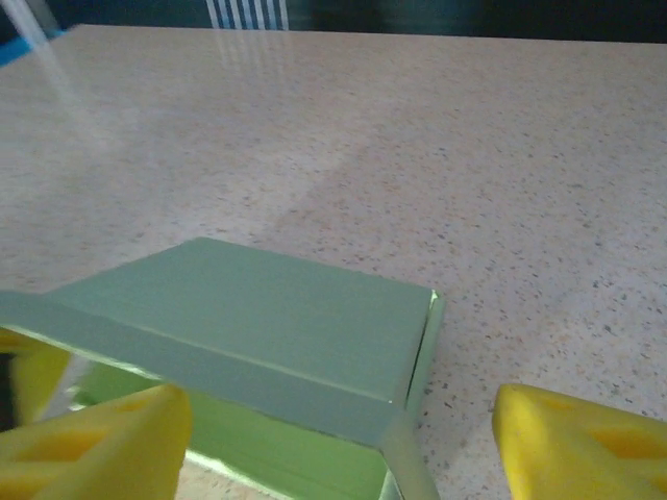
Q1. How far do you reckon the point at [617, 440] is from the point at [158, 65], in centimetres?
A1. 59.8 centimetres

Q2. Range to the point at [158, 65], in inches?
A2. 20.6 inches

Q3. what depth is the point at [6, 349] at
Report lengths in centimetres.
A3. 14.1 centimetres

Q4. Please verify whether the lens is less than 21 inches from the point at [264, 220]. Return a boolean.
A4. true

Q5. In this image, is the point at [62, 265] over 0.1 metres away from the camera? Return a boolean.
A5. true

